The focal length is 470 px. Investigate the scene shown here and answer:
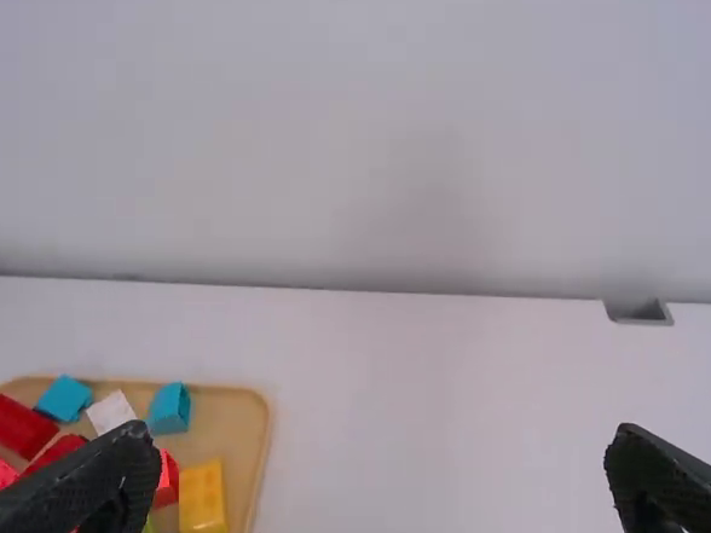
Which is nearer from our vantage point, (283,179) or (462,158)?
(462,158)

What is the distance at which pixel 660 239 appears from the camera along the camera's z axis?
46.0 centimetres

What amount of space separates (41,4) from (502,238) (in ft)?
1.432

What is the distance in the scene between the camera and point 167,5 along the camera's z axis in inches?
14.13

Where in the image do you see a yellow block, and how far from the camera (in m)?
(201, 508), 0.351 m

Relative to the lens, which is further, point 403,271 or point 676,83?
point 403,271

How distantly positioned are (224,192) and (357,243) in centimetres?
14.5

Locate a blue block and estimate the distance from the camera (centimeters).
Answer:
[169, 407], 40.1 centimeters

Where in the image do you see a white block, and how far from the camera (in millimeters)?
(109, 412), 417 millimeters

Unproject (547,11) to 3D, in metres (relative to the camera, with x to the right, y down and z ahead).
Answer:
(0.135, -0.180, 0.329)

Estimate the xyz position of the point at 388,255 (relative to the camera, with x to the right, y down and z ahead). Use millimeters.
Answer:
(36, -12, 514)

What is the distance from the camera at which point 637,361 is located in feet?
1.441

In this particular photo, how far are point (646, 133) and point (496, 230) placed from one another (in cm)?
15.4

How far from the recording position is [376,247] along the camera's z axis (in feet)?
1.666

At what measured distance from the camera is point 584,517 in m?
0.347

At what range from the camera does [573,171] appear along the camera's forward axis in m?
0.416

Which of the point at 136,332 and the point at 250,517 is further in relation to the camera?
the point at 136,332

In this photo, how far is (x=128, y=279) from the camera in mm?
584

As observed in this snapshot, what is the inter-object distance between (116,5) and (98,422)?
0.336 meters

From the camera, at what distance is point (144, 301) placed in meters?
0.524

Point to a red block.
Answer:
(166, 482)
